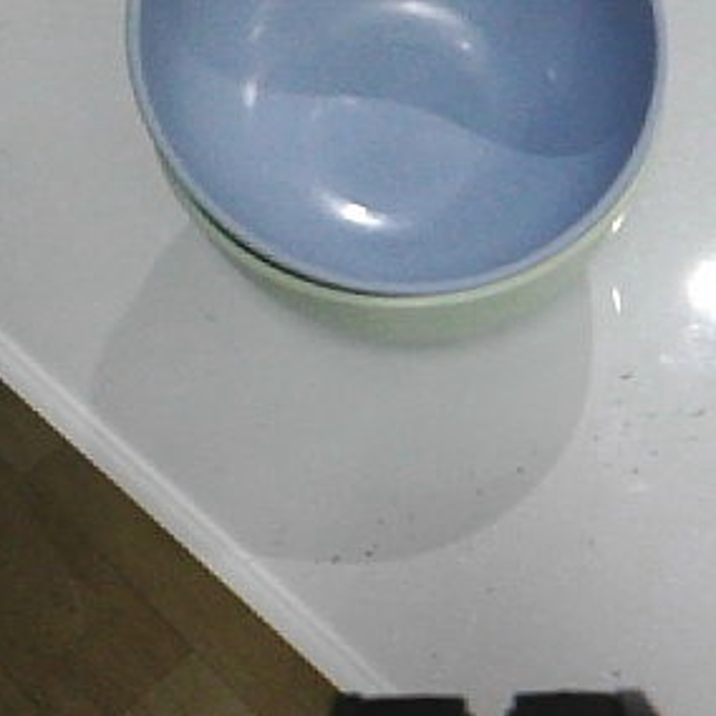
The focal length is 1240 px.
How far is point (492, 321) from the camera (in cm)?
32.9
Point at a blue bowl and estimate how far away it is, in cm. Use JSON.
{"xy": [397, 69], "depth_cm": 37.1}
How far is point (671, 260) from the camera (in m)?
0.38
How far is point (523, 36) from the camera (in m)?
0.36
